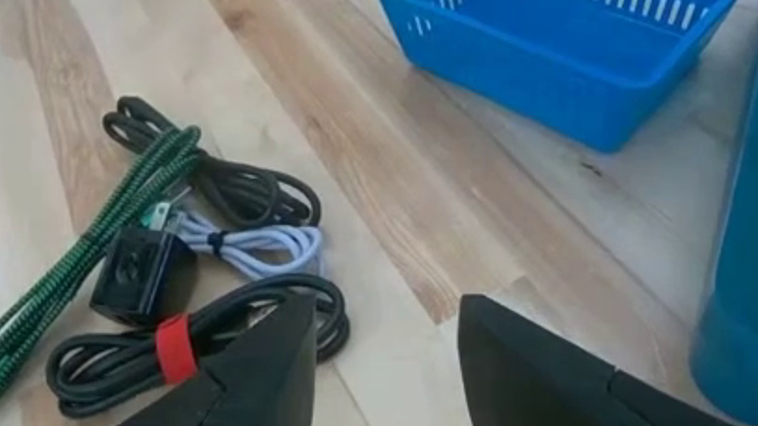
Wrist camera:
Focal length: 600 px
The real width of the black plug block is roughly 0.040 meters.
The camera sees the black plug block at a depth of 0.261 meters.
